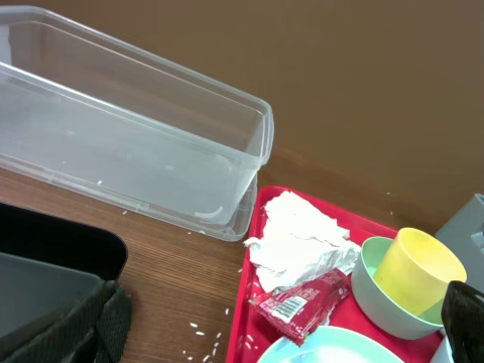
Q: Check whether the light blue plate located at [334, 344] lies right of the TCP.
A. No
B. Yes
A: B.
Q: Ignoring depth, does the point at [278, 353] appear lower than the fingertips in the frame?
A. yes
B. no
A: A.
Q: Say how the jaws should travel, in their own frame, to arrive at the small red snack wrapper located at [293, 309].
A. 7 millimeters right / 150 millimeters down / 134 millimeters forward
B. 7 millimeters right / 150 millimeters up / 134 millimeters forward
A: A.
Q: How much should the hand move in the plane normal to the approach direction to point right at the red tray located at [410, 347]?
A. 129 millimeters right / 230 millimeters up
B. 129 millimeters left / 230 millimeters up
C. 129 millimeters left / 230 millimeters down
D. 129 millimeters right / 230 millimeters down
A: D.
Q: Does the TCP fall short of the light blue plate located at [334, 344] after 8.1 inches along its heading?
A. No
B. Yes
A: A.
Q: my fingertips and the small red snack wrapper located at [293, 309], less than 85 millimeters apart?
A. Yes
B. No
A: B.
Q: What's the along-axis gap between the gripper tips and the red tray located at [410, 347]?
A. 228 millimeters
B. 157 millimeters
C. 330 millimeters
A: B.
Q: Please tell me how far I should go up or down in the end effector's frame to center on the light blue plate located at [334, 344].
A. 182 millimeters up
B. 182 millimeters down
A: B.
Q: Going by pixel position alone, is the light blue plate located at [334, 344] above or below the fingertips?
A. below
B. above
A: A.
